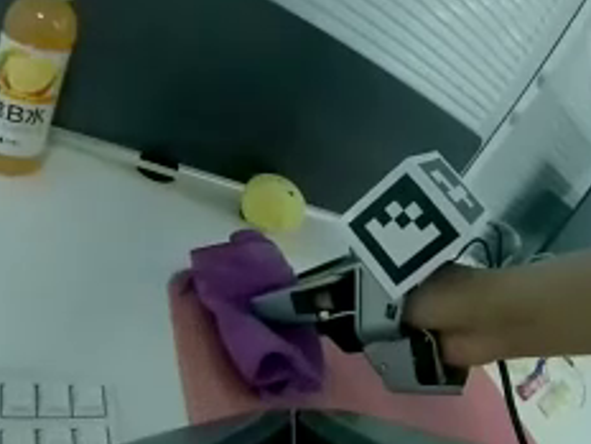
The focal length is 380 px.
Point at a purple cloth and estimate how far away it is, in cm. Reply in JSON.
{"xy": [281, 361], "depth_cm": 29.8}
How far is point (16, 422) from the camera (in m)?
0.156
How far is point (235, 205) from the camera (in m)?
0.522
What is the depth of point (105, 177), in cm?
41.5
